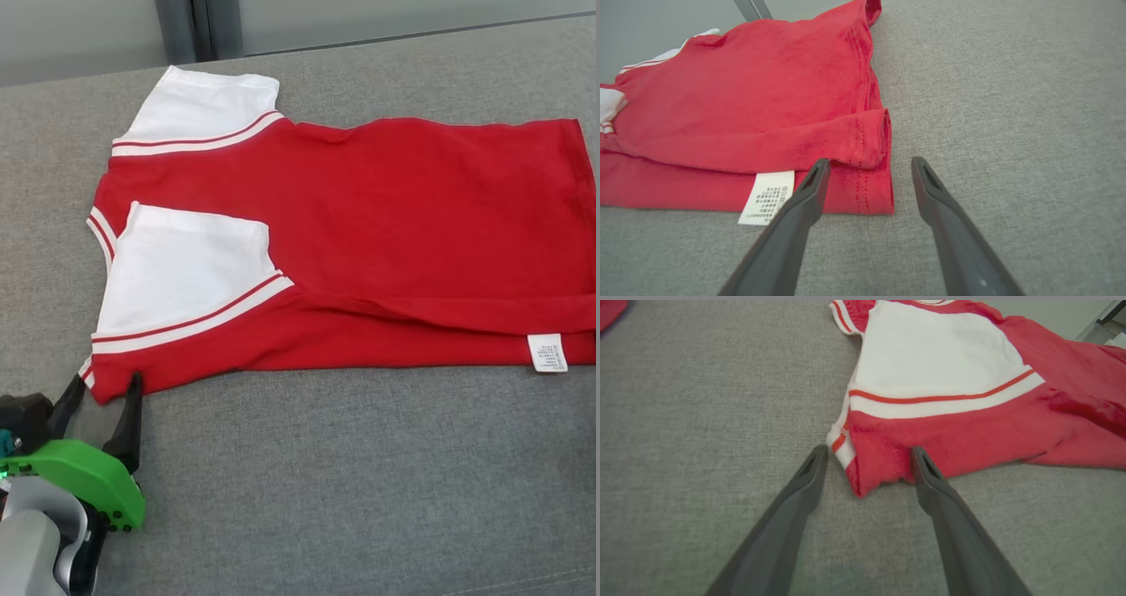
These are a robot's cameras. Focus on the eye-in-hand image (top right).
1. Could you estimate how far the garment at (743, 102) is from the camera? [centimetres]
17.6 centimetres
2. how far away is the surface at (866, 128) from the camera in this shot
[centimetres]
11.5 centimetres
3. Tell me the distance between the camera and the surface at (817, 245). [centimetres]
10.9 centimetres
